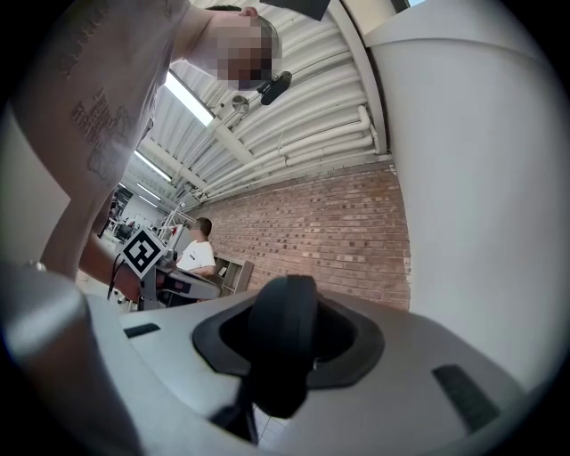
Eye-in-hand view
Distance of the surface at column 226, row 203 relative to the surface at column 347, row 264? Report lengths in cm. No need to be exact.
260 centimeters
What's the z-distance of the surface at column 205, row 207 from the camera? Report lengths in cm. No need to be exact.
354 centimeters
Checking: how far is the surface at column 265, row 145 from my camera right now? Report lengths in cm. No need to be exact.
183 centimeters
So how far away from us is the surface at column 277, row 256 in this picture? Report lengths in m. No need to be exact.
1.33 meters
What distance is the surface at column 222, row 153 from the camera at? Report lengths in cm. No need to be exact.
216 centimeters
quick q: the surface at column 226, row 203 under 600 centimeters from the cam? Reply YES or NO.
YES
